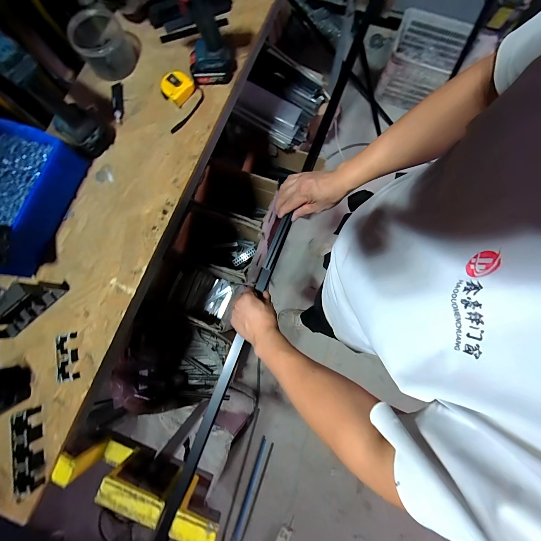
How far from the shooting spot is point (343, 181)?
48.0cm

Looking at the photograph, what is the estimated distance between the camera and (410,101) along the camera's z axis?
155.9 cm

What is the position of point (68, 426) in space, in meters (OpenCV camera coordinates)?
(-0.398, 0.307, 0.493)

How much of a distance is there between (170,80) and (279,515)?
1869mm

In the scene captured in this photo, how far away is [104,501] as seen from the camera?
1.543ft

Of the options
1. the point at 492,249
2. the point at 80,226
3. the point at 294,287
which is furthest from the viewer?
the point at 294,287

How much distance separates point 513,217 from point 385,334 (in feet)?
0.475

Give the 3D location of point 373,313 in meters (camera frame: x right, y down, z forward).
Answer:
(0.116, 0.049, 0.283)

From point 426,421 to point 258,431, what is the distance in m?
1.321

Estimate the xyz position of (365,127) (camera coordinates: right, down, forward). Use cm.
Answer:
(61.0, -91.9, 161.1)

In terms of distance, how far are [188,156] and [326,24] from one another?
68.90 inches

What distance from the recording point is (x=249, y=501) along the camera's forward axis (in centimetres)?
129.2

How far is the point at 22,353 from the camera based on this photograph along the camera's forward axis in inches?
19.99

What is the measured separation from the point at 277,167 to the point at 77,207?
94.0cm

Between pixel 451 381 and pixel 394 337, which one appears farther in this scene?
pixel 394 337

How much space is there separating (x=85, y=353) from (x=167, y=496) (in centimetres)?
32.0

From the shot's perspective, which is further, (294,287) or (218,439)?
(294,287)

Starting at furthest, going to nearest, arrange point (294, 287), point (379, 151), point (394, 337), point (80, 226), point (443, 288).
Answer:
point (294, 287) > point (80, 226) > point (379, 151) > point (394, 337) > point (443, 288)

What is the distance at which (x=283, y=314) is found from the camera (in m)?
1.380

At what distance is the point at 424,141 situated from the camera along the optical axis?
410mm

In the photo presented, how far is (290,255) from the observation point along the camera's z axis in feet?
4.713

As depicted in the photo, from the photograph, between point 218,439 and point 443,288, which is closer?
point 443,288

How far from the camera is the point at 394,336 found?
0.253 m
